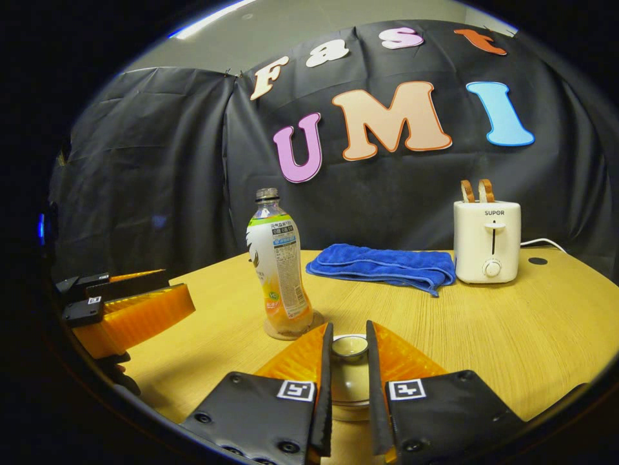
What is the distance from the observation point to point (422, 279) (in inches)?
12.43

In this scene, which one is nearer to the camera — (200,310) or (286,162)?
(200,310)

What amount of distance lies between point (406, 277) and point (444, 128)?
1.806 feet

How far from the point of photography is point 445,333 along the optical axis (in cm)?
18.5

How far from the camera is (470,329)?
17.4 centimetres

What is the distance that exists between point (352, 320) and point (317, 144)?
73.3cm

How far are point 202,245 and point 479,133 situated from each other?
4.392 ft

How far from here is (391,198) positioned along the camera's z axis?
25.23 inches

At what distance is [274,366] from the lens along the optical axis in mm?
85

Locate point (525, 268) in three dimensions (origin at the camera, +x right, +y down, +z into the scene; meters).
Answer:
(0.456, 0.087, 0.252)

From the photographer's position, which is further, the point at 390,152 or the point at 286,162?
the point at 286,162

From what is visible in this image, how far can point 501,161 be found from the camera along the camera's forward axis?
14.58 inches

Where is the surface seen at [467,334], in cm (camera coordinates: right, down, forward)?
(18.4, 14.4, 16.6)

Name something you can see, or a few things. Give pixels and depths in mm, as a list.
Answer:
- folded blue towel [383, 265]: 410 mm
- glazed ceramic teacup lid [349, 347]: 112 mm
- boxy cream toaster [487, 242]: 247 mm

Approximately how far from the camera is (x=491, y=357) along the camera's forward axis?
0.366 ft

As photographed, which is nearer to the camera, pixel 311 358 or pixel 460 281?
pixel 311 358

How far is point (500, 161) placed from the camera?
375mm

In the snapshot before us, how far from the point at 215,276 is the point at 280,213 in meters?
0.474
